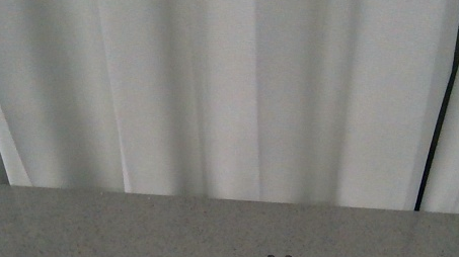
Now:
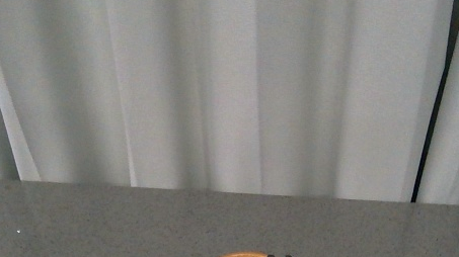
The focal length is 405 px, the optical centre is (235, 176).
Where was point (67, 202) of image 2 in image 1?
[57, 209]
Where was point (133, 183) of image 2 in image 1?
[127, 188]
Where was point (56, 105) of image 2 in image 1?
[46, 108]
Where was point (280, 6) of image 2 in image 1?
[280, 7]
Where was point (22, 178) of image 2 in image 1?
[12, 183]
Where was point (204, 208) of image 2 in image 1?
[200, 216]
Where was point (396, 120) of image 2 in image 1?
[401, 127]
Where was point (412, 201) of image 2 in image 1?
[416, 210]
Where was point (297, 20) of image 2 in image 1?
[298, 22]
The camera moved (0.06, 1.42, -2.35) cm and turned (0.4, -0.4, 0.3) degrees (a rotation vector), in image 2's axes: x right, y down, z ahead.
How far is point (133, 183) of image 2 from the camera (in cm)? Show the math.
In image 1: (127, 188)
Lens distortion: small
Corrected for the turn = (127, 188) rotated by (-0.4, 0.4, -0.3) degrees = (130, 191)
Shift in y = 191 - 183 = 8 px, too small to triangulate
Depth by eye ≈ 67.6 cm
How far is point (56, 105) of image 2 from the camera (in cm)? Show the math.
In image 1: (46, 108)
Lens distortion: small
Corrected for the turn = (46, 108) rotated by (-0.4, 0.4, -0.3) degrees = (49, 112)
Shift in x = 49 - 56 = -7 px, too small to triangulate
Depth by eye ≈ 62.1 cm
